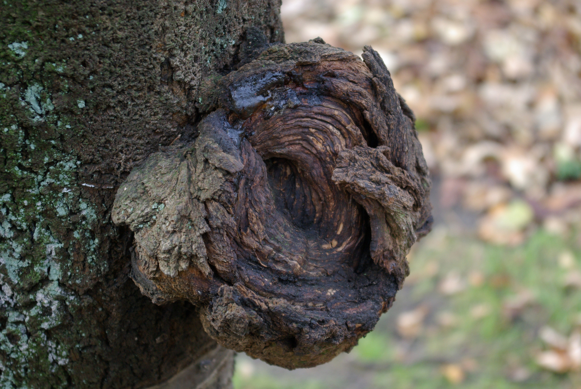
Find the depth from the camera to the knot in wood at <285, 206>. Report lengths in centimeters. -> 50.3 centimeters
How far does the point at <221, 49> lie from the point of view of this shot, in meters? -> 0.487 meters
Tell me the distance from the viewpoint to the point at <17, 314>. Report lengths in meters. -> 0.463 meters
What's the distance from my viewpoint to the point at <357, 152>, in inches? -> 18.8 inches
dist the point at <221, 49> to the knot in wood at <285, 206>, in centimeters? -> 11.1 centimeters
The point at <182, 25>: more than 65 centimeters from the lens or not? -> nope
